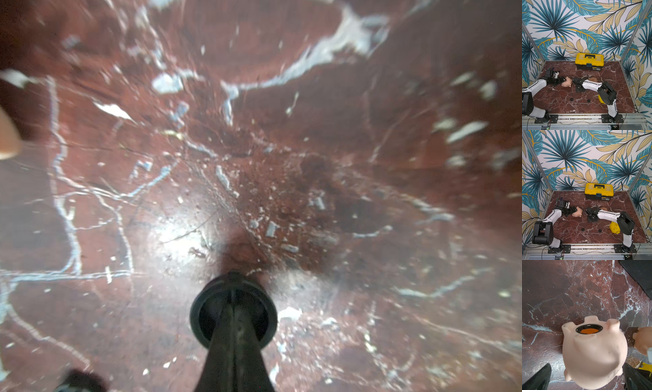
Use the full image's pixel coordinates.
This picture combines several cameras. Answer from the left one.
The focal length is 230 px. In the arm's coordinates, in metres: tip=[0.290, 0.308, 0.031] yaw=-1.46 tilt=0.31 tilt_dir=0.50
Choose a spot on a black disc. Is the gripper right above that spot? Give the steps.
Black disc: pixel (196, 313)
Spot straight below the gripper: (238, 289)
Gap right in the picture ≈ -0.016 m
Gap up in the picture ≈ 0.002 m
Picture right, in the arm's axes = (cos(yaw), sin(yaw)) = (cos(-1.46), sin(-1.46)) = (0.111, -0.994)
Picture up, in the arm's axes = (-sin(yaw), cos(yaw)) = (0.994, 0.111)
Move = gap right × picture right + gap up × picture up = -0.016 × (0.111, -0.994) + 0.002 × (0.994, 0.111) = (0.000, 0.016) m
Target = tip + move = (0.290, 0.308) + (0.000, 0.016) = (0.290, 0.324) m
Length of the move = √(0.000² + 0.016²) = 0.016 m
Lined up (within 0.02 m)? 0.016 < 0.02, so yes
